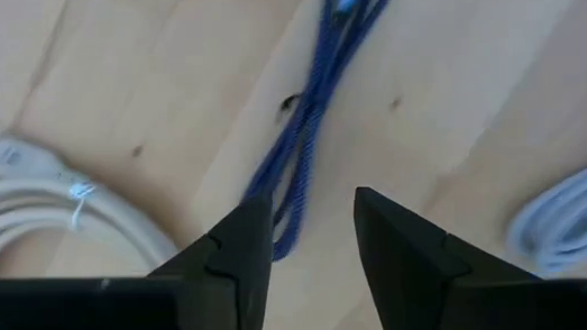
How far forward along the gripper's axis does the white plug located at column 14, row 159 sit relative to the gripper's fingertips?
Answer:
5.8 centimetres
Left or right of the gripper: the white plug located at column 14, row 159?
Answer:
left
